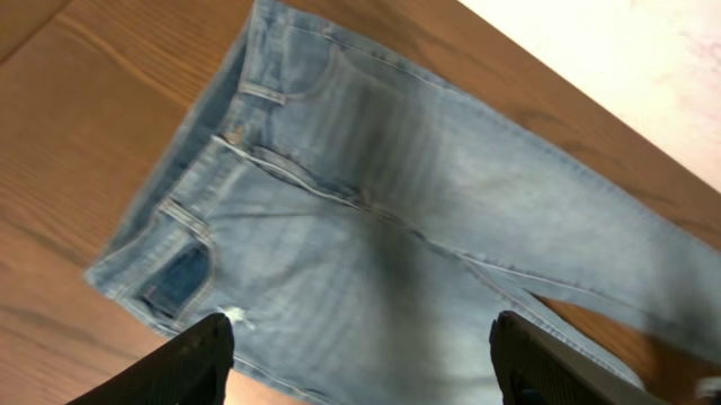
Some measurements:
- how far to the jeans seen at (356, 215) from the fingertips
- The jeans seen at (356, 215) is located 13.3 inches from the end effector's fingertips.
